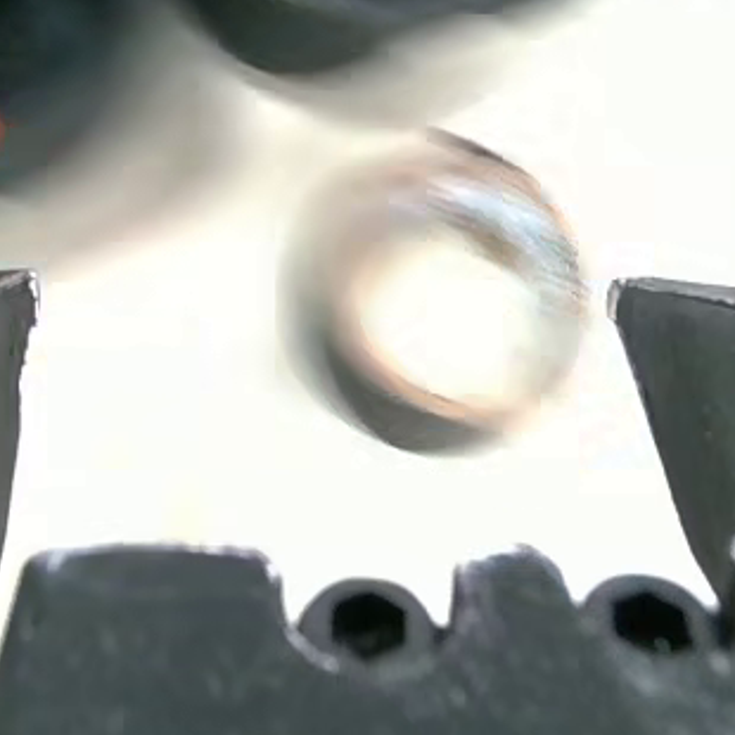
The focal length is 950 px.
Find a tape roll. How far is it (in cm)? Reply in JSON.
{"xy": [451, 186], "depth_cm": 18.2}
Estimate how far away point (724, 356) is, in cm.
8.3
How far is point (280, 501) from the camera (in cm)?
14.9
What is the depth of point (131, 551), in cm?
5.3
